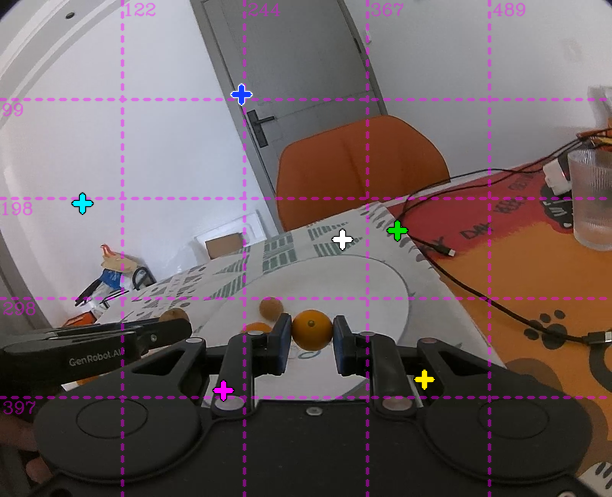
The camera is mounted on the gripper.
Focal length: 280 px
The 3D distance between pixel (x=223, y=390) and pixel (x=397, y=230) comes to 33.5 cm.
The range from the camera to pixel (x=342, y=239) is 43.2 cm.
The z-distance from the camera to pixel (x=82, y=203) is 156.6 cm.
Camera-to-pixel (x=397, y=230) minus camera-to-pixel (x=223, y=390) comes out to 30.2 cm.
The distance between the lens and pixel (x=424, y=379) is 7.6 cm.
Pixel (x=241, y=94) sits 143.8 cm from the camera.
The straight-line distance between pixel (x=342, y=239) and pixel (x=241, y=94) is 142.8 cm.
